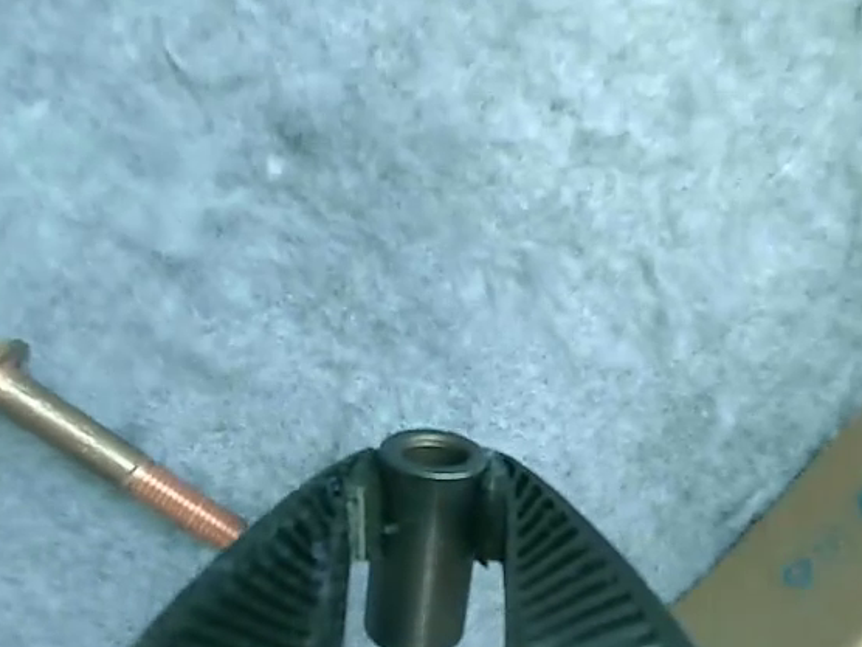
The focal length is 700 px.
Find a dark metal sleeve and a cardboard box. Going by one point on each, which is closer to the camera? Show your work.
Dark metal sleeve: at (445, 526), depth ≈ 11.6 cm
Cardboard box: at (805, 616), depth ≈ 14.3 cm
Comparison: 11.6 < 14.3
Closer to the camera: dark metal sleeve
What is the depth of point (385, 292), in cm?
16.3
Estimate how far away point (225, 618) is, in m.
0.084
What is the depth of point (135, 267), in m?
0.161
